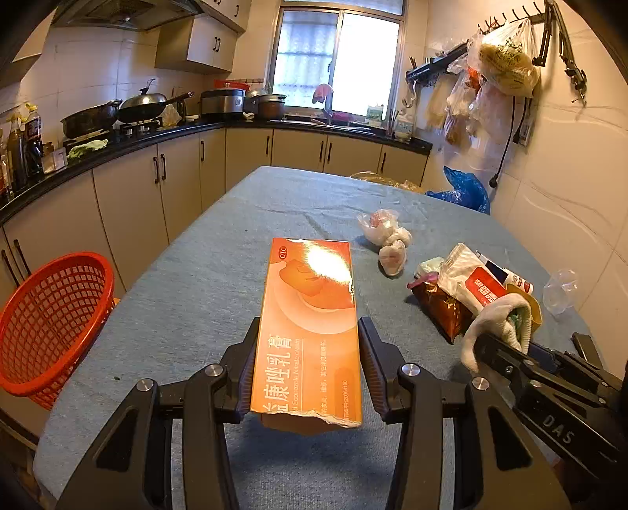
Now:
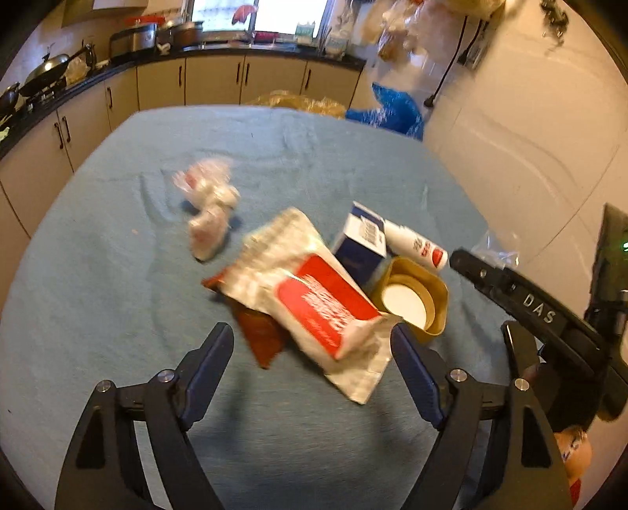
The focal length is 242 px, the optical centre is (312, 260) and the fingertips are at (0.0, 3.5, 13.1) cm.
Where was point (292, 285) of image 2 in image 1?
[471, 283]
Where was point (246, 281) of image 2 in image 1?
[445, 281]
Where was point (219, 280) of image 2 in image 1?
[424, 282]
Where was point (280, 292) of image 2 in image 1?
[467, 286]
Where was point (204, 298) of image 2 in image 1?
[398, 299]
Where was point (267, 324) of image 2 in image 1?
[455, 309]
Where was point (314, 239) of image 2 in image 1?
[477, 259]
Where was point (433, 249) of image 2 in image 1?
[524, 282]
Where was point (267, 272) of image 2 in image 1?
[455, 276]
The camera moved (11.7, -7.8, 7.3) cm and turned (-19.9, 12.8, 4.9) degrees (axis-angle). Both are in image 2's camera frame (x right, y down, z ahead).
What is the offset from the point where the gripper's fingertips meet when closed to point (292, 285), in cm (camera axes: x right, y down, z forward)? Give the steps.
In image 1: (471, 283)
Lens distortion: too large to triangulate
Depth by eye ~ 14.6 cm
Right of the camera = (x - centre x) * depth / focal length = (292 - 312) * 14.6 / 242 = -1.2 cm
Down from the camera = (y - centre y) * depth / focal length = (285 - 260) * 14.6 / 242 = 1.5 cm
From the fingertips = (right, down, depth) - fingertips = (-1.2, 1.5, 14.6) - (0.0, 3.5, 13.1) = (-1.2, -2.0, 1.5) cm
Between the fingers? no
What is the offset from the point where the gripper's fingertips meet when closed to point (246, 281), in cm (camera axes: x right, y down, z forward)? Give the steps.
In image 1: (445, 281)
Lens distortion: too large to triangulate
Depth by eye ~ 14.5 cm
Right of the camera ~ -4.1 cm
Down from the camera ~ 1.3 cm
From the fingertips = (right, down, depth) - fingertips = (-4.1, 1.3, 14.5) - (0.0, 3.5, 13.1) = (-4.1, -2.2, 1.4) cm
Between the fingers? no
